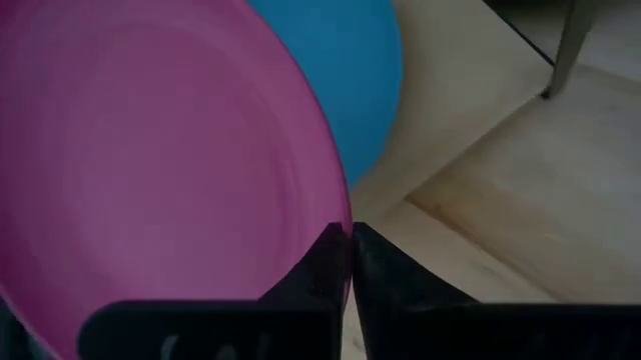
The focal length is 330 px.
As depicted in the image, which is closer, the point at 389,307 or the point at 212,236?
the point at 389,307

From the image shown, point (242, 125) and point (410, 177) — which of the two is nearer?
point (242, 125)

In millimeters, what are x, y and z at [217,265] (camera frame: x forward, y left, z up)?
(142, 46, -36)

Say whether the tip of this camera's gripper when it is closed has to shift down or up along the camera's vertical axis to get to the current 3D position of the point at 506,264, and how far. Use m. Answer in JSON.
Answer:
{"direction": "down", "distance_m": 0.038}

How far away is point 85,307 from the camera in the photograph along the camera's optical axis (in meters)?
0.161

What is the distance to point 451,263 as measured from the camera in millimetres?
245

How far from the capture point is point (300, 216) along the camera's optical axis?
0.400ft

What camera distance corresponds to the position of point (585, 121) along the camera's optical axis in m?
0.199

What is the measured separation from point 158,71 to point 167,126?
0.074 ft

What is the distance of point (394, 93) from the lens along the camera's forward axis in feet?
0.678

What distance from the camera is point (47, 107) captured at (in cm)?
15.0

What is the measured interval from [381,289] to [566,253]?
199mm

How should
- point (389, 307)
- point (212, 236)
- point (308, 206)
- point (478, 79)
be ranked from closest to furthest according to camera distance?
point (389, 307) → point (308, 206) → point (212, 236) → point (478, 79)

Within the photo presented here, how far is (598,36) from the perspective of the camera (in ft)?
0.640

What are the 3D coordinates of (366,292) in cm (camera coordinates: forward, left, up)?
(8.2, -1.1, -2.8)

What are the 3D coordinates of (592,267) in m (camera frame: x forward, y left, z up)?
(0.199, -0.167, -0.052)

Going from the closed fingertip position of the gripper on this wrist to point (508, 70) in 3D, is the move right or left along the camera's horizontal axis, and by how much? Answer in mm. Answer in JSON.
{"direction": "right", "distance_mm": 98}

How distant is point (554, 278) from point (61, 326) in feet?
0.935

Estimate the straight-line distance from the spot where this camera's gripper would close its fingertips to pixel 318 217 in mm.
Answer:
15

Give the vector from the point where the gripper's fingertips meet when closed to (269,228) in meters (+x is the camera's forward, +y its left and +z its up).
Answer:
(0.021, 0.031, 0.001)

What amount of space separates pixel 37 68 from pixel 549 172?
0.945 feet

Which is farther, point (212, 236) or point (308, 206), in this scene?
point (212, 236)

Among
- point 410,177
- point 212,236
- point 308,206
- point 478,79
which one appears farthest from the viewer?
point 410,177

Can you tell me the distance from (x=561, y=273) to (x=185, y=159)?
234 mm

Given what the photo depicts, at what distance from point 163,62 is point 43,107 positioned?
0.070m

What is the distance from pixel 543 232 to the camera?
21.2 cm

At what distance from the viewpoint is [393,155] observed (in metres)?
0.227
